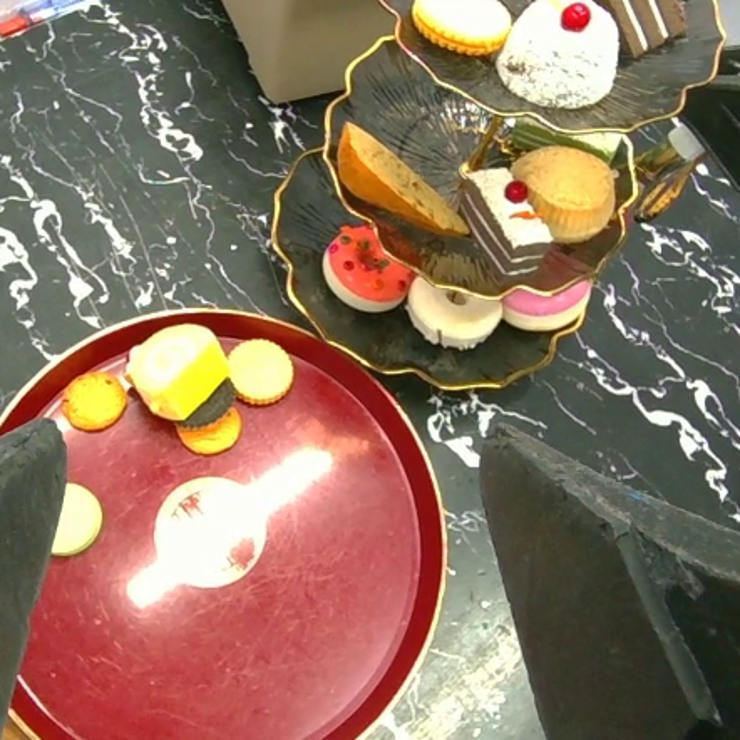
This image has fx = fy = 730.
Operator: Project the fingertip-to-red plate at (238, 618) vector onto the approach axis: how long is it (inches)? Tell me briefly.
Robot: 3.0 inches ahead.
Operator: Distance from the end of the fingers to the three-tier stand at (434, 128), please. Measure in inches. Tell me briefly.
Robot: That's about 14.2 inches.
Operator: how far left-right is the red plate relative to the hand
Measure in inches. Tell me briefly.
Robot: It comes to 1.0 inches left.
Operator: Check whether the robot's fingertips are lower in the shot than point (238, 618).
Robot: No.
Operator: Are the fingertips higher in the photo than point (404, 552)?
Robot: Yes.
